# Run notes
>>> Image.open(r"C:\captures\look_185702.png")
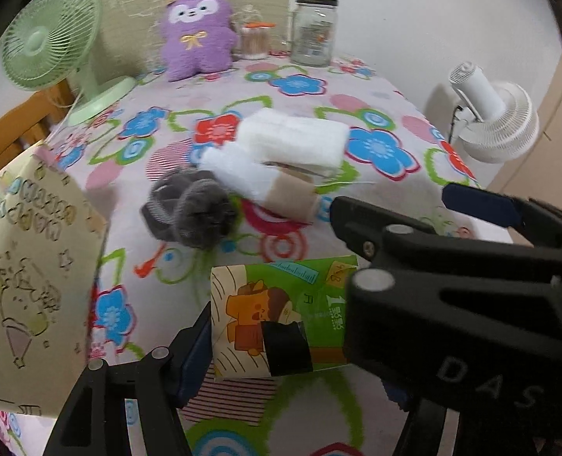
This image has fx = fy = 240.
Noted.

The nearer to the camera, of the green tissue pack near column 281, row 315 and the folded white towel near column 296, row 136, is the green tissue pack.
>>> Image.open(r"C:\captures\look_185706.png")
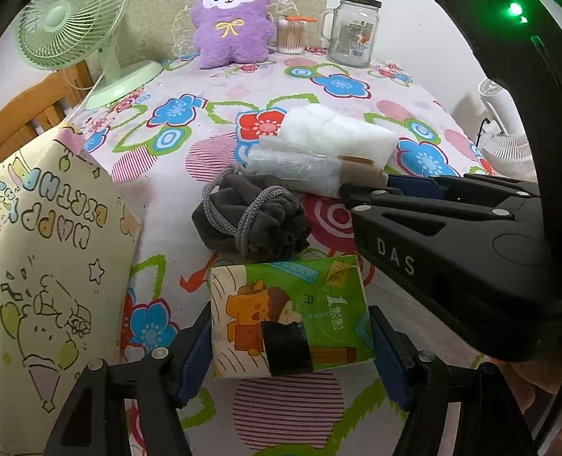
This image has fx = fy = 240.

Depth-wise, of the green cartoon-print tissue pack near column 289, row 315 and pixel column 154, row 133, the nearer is the green cartoon-print tissue pack near column 289, row 315.
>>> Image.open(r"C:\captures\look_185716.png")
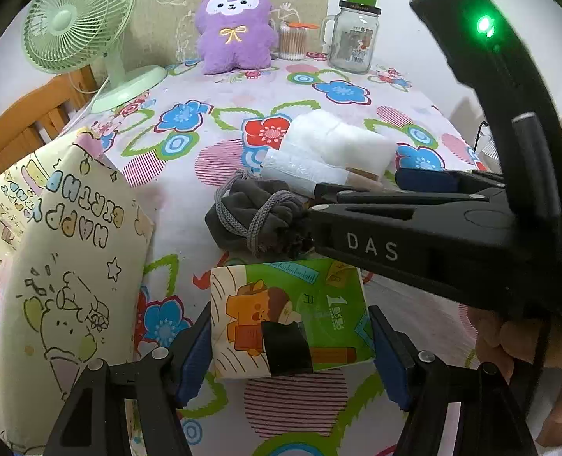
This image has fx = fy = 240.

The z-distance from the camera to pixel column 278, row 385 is 0.111 m.
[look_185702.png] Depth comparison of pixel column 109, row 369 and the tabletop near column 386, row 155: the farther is the tabletop near column 386, row 155.
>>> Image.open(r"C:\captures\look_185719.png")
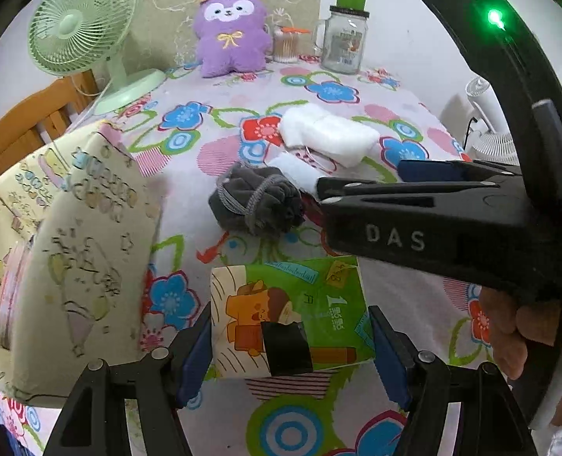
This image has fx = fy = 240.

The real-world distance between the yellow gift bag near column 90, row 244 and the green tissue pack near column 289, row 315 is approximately 0.102 m.
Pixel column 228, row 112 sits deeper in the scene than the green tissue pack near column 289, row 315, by 0.182 m.
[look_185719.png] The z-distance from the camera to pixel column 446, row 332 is 0.130 m.
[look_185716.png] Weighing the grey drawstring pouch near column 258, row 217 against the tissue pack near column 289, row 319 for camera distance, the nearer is the tissue pack.
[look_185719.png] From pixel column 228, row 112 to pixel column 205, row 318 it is 0.264 m.
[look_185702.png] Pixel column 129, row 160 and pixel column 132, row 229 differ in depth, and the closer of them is pixel column 132, row 229.
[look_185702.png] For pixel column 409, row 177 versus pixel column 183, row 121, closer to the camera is pixel column 409, row 177.
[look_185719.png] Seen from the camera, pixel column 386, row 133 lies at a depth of 0.260 m.
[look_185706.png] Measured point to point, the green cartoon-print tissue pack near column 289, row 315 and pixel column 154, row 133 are 0.236 m apart.
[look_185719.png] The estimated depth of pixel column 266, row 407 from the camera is 0.110 m.
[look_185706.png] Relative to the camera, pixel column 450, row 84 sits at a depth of 0.457 m.
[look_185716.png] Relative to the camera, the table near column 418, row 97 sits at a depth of 0.322 m.
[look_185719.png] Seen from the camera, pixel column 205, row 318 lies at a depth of 0.096 m.
